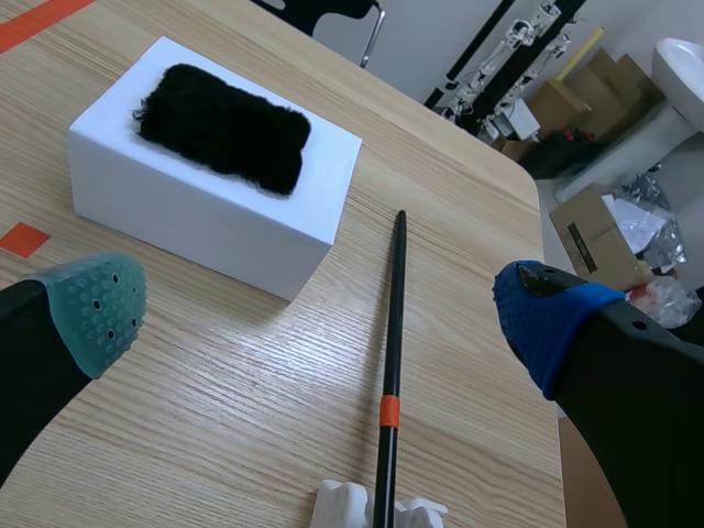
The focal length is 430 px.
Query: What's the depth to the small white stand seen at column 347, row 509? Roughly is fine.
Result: around 21cm
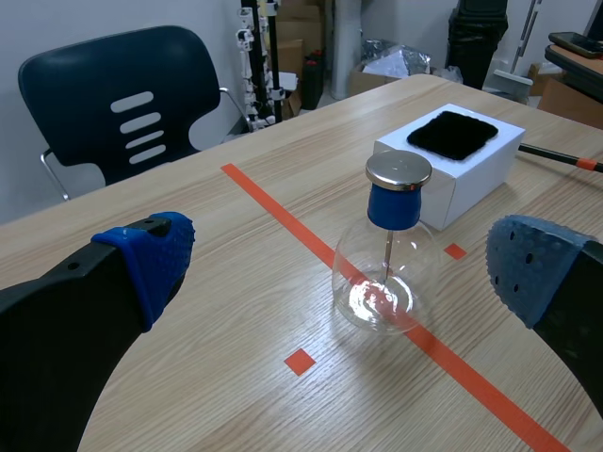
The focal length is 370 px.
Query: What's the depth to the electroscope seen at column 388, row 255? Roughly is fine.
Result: around 28cm
